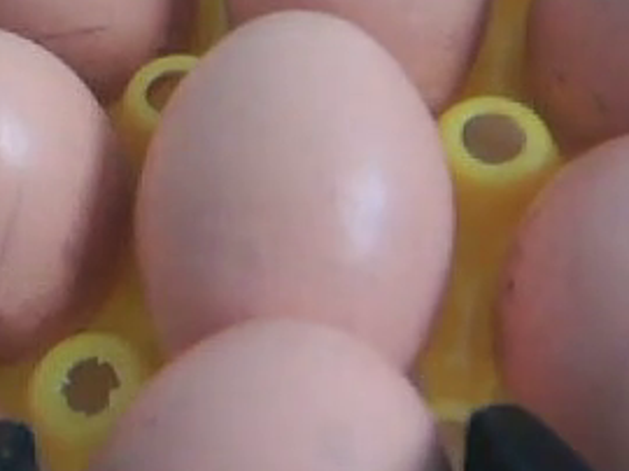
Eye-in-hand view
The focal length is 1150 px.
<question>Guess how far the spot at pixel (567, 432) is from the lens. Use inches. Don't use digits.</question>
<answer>six inches</answer>
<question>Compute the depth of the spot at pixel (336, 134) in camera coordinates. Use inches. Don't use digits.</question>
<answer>six inches</answer>
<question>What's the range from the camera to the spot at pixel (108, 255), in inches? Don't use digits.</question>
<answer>six inches</answer>
